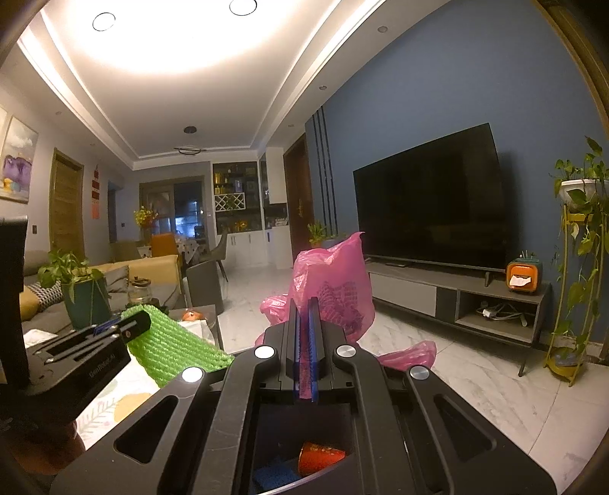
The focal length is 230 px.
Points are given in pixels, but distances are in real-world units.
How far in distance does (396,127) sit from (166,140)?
384.5 cm

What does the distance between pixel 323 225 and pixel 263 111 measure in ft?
6.66

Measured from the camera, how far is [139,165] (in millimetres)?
3862

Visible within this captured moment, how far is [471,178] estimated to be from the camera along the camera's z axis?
1066 mm

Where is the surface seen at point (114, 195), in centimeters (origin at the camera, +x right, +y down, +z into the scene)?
(-409.2, -117.5, 374.5)

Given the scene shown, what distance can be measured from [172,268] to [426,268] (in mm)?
2123

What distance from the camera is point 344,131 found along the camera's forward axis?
2.43 metres

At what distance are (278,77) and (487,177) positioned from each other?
2557 millimetres

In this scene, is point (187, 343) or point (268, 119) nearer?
point (187, 343)

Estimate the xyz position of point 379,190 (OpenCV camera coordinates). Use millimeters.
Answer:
(631, -503, 1868)

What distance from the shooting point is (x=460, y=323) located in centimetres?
99.2

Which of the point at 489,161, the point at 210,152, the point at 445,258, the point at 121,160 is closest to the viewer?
the point at 489,161

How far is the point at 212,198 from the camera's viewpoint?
465.5 cm

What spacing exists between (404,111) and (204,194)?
4.23 meters

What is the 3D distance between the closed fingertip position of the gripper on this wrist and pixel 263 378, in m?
0.06

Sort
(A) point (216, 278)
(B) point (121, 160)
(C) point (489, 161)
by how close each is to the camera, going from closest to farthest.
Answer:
(C) point (489, 161) < (A) point (216, 278) < (B) point (121, 160)

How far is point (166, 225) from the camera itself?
173.35 inches

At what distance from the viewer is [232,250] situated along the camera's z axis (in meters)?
4.79

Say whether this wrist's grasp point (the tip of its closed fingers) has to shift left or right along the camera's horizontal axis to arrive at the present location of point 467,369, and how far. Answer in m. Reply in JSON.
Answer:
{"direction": "right", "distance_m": 0.793}

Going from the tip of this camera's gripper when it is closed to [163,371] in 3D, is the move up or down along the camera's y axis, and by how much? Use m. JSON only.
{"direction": "down", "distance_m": 0.059}

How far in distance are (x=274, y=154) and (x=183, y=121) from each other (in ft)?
6.47

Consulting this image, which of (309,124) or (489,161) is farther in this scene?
(309,124)

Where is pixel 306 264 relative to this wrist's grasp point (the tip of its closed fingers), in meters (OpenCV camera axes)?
(0.000, -0.028, 0.003)

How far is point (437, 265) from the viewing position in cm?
142.3

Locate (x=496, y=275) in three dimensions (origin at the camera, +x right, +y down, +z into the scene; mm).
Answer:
(1128, 149, 1035)

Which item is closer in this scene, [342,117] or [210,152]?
[342,117]

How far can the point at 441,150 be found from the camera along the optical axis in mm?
1227
